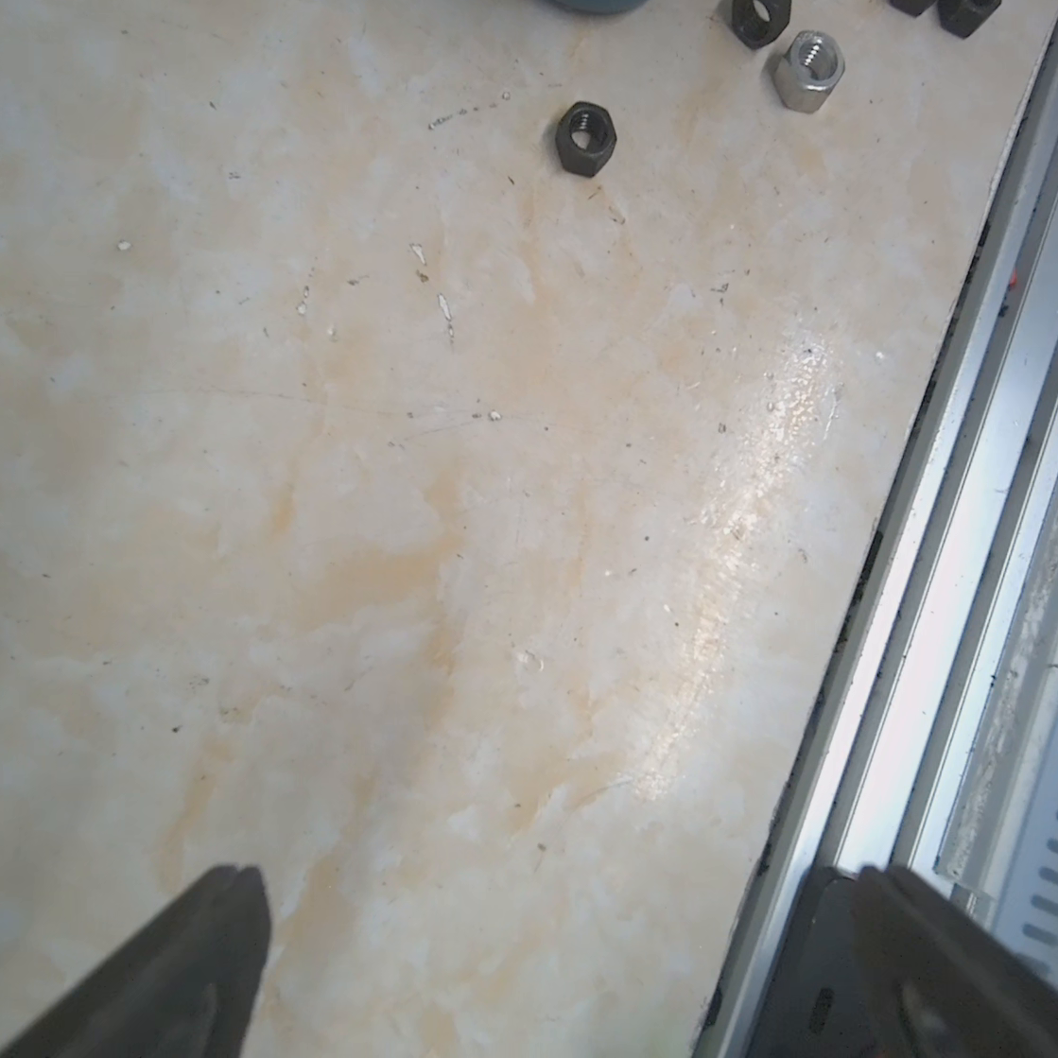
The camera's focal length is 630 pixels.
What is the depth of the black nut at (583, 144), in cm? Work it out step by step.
Actual size ~ 2.5 cm
Opposite edges: (575, 173), (595, 105)
Size in the image = sqrt((595 - 575)**2 + (173 - 105)**2) = 71 px
Distance from the camera = focal length * actual size / size in the image = 630 * 2.5 / 71 = 22.2 cm
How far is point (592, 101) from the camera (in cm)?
25.1
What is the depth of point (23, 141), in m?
0.220
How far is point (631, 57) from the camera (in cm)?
25.4
